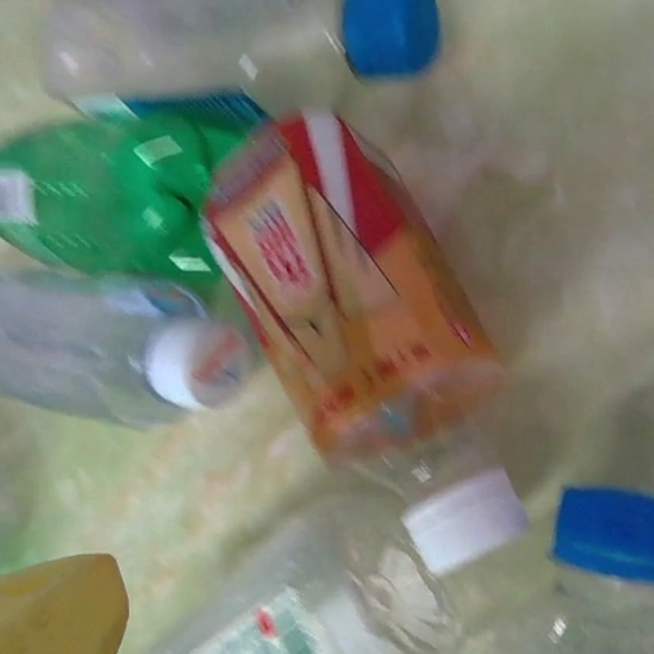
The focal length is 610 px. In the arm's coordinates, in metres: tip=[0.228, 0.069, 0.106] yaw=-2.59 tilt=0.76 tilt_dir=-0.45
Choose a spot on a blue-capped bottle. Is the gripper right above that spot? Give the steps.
Blue-capped bottle: at (604, 643)
Going straight down, the gripper lands at: (543, 529)
Offset right in the image ≈ 0.006 m
Offset up in the image ≈ -0.034 m
Image right, in the arm's axes = (cos(yaw), sin(yaw)) = (cos(-2.59), sin(-2.59)) = (-0.852, -0.524)
Image up, in the arm's axes = (-sin(yaw), cos(yaw)) = (0.524, -0.852)
Move = offset right × image right + offset up × image up = 0.006 × (-0.852, -0.524) + (-0.034) × (0.524, -0.852) = (-0.023, 0.026) m
Goal = tip + move = (0.228, 0.069) + (-0.023, 0.026) = (0.205, 0.095) m
Distance to move = √((-0.023)² + 0.026²) = 0.035 m
Lined up (within 0.02 m)? 0.035 ≥ 0.02, so no
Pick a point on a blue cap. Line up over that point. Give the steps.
Blue cap: at (625, 534)
Going straight down, the gripper lands at: (543, 529)
Offset right in the image ≈ 0.020 m
Offset up in the image ≈ 0.000 m
Image right, in the arm's axes = (cos(yaw), sin(yaw)) = (cos(-2.59), sin(-2.59)) = (-0.852, -0.524)
Image up, in the arm's axes = (-sin(yaw), cos(yaw)) = (0.524, -0.852)
Move = offset right × image right + offset up × image up = 0.020 × (-0.852, -0.524) + 0.000 × (0.524, -0.852) = (-0.017, -0.010) m
Goal = tip + move = (0.228, 0.069) + (-0.017, -0.010) = (0.211, 0.059) m
Distance to move = √((-0.017)² + (-0.010)²) = 0.01972 m
Already lined up (within 0.02 m)? 0.01972 < 0.02, so yes
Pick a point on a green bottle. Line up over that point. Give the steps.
Green bottle: at (92, 195)
Going straight down, the gripper lands at: (543, 529)
Offset right in the image ≈ -0.144 m
Offset up in the image ≈ 0.110 m
Image right, in the arm's axes = (cos(yaw), sin(yaw)) = (cos(-2.59), sin(-2.59)) = (-0.852, -0.524)
Image up, in the arm's axes = (-sin(yaw), cos(yaw)) = (0.524, -0.852)
Move = offset right × image right + offset up × image up = -0.144 × (-0.852, -0.524) + 0.110 × (0.524, -0.852) = (0.180, -0.018) m
Goal = tip + move = (0.228, 0.069) + (0.180, -0.018) = (0.408, 0.051) m
Distance to move = √(0.180² + (-0.018)²) = 0.181 m
Already lined up (within 0.02 m)? 0.181 ≥ 0.02, so no
